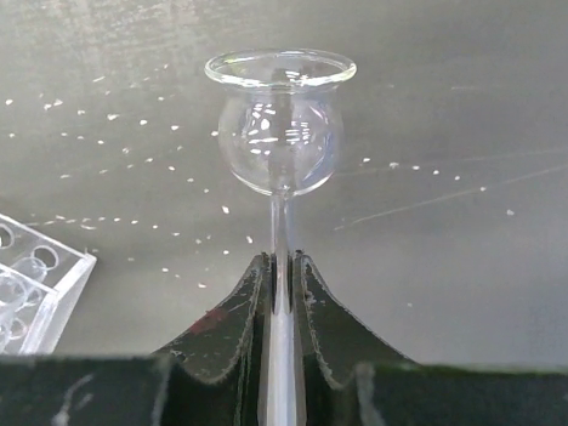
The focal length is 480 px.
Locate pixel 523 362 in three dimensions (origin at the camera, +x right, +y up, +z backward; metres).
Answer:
(0.111, -0.069, -0.216)

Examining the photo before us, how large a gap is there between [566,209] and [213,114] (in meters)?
0.146

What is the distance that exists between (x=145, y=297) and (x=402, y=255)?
0.111m

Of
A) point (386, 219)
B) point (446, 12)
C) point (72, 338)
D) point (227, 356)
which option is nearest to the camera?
point (227, 356)

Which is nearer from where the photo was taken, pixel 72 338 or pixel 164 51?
pixel 164 51

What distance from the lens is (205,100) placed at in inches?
6.94

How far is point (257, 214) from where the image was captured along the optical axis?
19.2 cm

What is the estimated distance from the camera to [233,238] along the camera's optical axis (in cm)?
19.7

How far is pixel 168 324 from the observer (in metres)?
0.212

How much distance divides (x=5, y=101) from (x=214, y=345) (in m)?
0.148

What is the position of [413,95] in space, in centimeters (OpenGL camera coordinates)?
(4.8, 4.4, -17.4)

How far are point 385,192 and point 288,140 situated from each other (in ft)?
0.209

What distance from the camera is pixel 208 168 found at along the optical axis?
186 millimetres

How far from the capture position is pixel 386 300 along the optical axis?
20.6 cm

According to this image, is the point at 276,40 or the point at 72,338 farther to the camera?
the point at 72,338

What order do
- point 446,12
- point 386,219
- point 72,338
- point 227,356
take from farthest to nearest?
point 72,338, point 386,219, point 446,12, point 227,356

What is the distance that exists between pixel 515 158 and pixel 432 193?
0.034 m

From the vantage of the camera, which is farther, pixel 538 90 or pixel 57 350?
pixel 57 350

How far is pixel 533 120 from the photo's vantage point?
176mm

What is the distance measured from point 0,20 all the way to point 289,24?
10.2 centimetres

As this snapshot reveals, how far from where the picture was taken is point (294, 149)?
0.140 metres

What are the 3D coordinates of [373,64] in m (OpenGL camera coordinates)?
(0.032, 0.054, -0.170)

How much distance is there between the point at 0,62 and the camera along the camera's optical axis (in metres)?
0.173
